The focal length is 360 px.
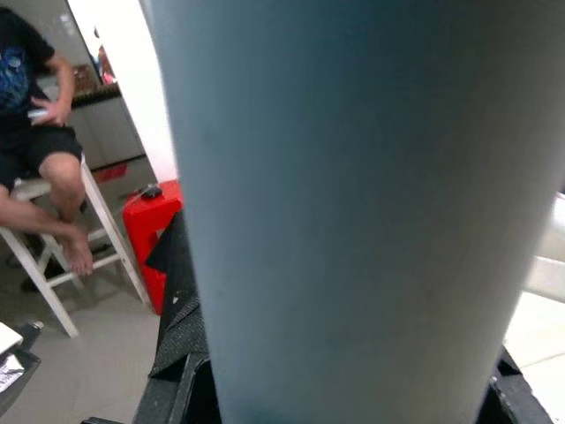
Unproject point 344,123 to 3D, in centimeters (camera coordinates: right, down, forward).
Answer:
(0.6, -0.9, 3.7)

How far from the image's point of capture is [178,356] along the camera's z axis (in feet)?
0.22

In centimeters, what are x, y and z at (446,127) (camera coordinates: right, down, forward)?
(1.7, -0.8, 3.7)

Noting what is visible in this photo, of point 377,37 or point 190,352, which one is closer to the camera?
point 377,37

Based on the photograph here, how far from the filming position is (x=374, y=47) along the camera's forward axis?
0.03 meters

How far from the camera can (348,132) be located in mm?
37

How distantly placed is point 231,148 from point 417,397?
4.7cm

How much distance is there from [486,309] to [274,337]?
1.20 inches

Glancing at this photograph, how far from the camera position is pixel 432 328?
4.9 centimetres

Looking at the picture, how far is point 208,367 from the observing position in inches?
2.52

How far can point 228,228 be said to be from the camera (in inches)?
1.86

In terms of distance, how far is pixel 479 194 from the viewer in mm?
42

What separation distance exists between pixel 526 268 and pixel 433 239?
0.02 m

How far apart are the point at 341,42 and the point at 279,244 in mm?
23

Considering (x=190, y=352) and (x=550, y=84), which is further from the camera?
(x=190, y=352)

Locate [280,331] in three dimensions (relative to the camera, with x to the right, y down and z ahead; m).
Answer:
(0.000, 0.017, 0.048)

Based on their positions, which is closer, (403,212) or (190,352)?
(403,212)

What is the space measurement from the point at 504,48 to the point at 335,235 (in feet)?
0.08

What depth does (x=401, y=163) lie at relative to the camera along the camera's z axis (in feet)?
0.12

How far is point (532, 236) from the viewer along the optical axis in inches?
1.85
